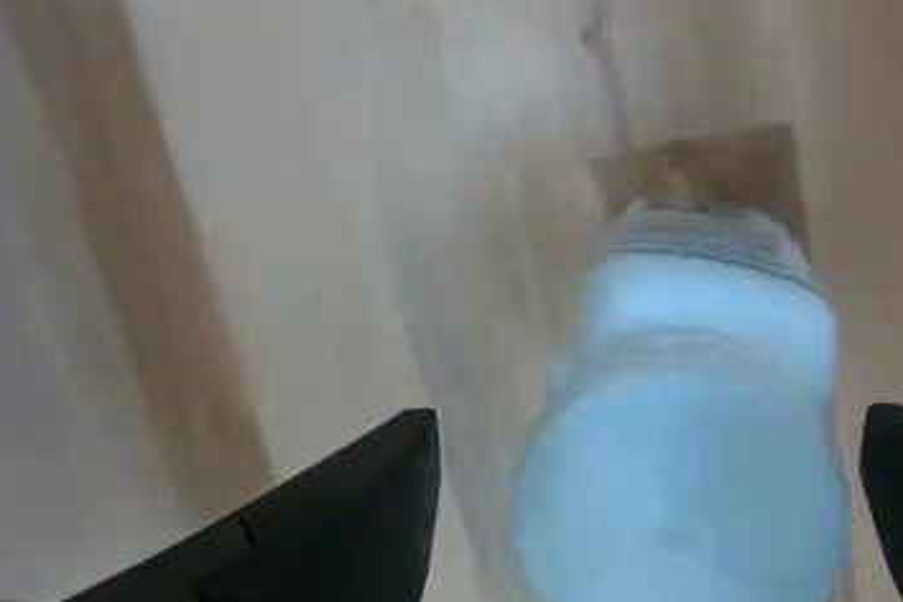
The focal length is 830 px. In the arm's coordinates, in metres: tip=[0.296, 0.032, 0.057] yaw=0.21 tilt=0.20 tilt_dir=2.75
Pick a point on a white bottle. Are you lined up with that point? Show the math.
White bottle: at (682, 501)
Spot straight below the gripper: (650, 447)
Error right in the image: about 0.005 m
Error up in the image: about 0.002 m
Image right, in the arm's axes = (cos(yaw), sin(yaw)) = (cos(0.21), sin(0.21)) = (0.978, 0.208)
Image up, in the arm's axes = (-sin(yaw), cos(yaw)) = (-0.208, 0.978)
Move = error right * image right + error up * image up = 0.005 * (0.978, 0.208) + 0.002 * (-0.208, 0.978) = (0.004, 0.003) m
New position = tip + move = (0.296, 0.032) + (0.004, 0.003) = (0.300, 0.035) m
Length of the move = sqrt(0.004^2 + 0.003^2) = 0.005 m
Lined up (within 0.02 m)? 0.005 < 0.02, so yes
